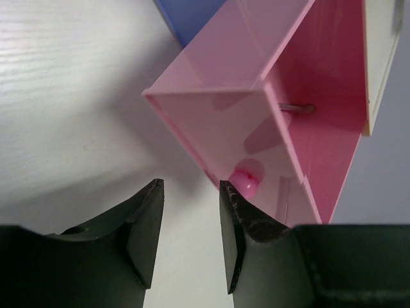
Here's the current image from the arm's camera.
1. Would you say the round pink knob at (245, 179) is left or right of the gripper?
right
